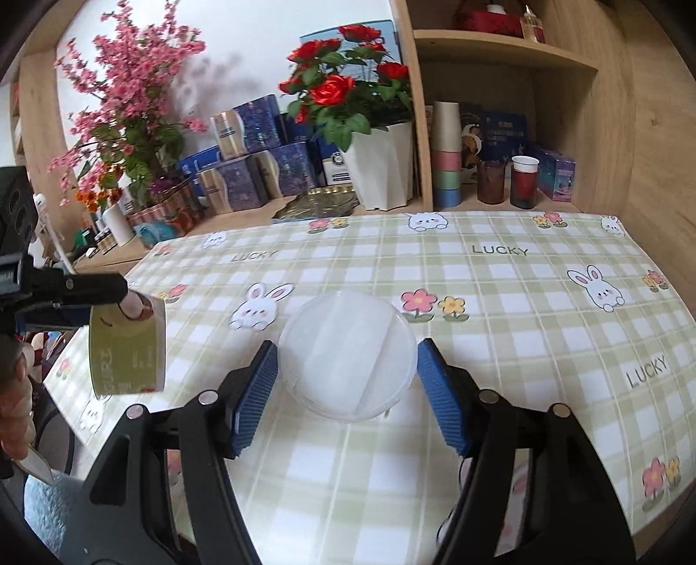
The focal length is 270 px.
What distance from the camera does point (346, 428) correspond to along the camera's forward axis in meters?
0.20

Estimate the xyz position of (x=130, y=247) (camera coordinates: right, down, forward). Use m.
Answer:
(-0.933, -0.135, 0.861)

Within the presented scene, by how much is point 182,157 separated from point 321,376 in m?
1.21

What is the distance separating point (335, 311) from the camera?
0.13 m

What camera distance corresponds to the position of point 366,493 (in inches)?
5.89

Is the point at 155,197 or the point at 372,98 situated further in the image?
the point at 155,197

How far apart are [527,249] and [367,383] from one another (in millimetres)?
368

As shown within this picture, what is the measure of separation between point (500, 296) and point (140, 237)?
1.02 meters

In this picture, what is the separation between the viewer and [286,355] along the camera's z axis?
0.12m

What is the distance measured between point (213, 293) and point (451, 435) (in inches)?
16.01

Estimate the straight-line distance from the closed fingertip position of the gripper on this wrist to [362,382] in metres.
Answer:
0.02

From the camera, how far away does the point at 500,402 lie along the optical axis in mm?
68

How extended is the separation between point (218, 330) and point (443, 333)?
10.87 inches

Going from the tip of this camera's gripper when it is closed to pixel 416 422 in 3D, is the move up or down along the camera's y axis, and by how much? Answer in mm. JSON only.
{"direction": "down", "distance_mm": 81}

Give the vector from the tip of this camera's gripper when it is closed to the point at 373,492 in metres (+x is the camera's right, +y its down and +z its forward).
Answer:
(0.017, 0.120, 0.020)

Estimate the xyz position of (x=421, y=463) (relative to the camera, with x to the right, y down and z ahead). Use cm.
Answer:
(5.5, 13.9, 16.2)

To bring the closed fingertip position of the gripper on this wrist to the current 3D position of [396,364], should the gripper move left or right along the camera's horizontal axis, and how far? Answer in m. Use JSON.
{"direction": "right", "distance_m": 0.020}

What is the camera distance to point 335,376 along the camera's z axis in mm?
112

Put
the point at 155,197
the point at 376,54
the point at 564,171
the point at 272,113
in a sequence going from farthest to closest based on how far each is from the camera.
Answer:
the point at 155,197 → the point at 272,113 → the point at 564,171 → the point at 376,54

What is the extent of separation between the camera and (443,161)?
1.612 ft

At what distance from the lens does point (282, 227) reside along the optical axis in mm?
539

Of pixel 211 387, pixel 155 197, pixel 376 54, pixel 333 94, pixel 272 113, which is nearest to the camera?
pixel 211 387

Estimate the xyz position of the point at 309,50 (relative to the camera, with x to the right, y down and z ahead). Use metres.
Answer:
(-0.070, -0.407, 0.344)

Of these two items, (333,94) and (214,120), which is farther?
(214,120)

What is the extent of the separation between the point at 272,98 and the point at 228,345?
27.00 inches

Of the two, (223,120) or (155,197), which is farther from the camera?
(155,197)

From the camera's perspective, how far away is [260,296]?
362mm
